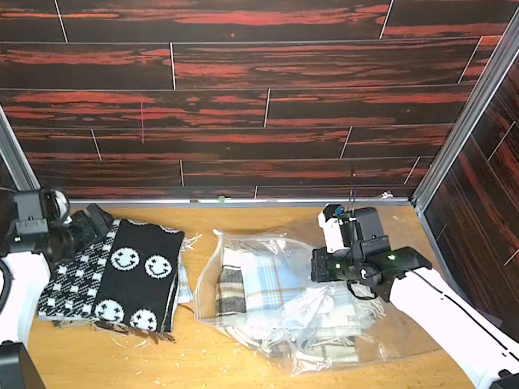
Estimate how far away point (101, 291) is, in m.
0.910
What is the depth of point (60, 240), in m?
0.679
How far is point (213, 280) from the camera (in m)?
1.026
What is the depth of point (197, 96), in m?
0.962
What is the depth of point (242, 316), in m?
0.922
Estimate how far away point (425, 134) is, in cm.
106.9
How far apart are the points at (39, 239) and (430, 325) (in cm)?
58.0
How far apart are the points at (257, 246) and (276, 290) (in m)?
0.118
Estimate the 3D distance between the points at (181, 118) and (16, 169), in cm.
48.6
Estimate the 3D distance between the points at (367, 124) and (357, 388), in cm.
64.8
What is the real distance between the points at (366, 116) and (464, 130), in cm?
26.1
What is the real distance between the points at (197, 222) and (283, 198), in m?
0.289
